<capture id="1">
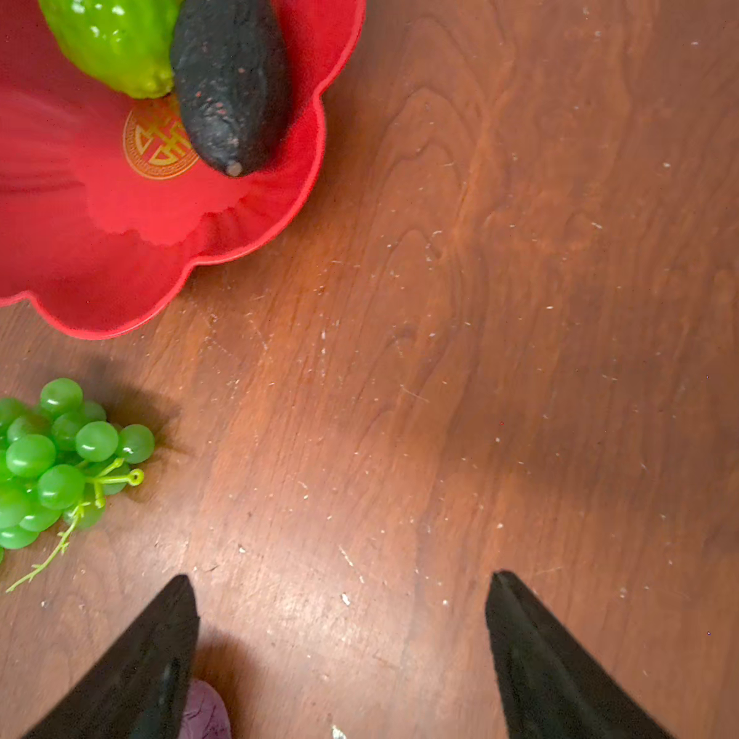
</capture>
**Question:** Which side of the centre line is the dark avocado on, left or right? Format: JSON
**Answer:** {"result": "left"}

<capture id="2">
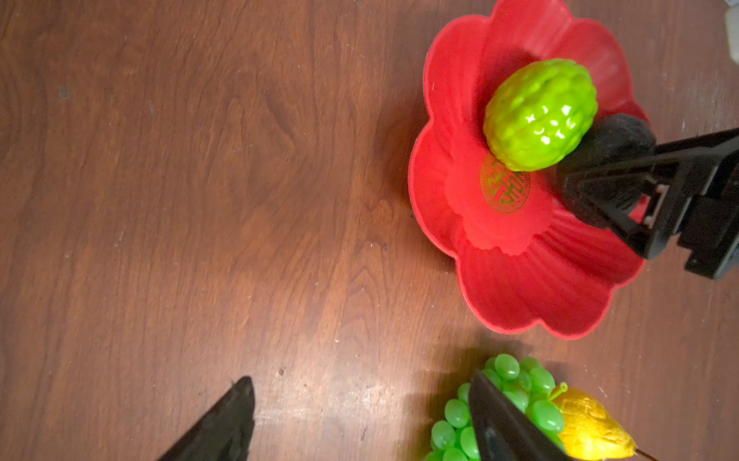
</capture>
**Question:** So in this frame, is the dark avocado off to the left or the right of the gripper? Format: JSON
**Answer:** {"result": "right"}

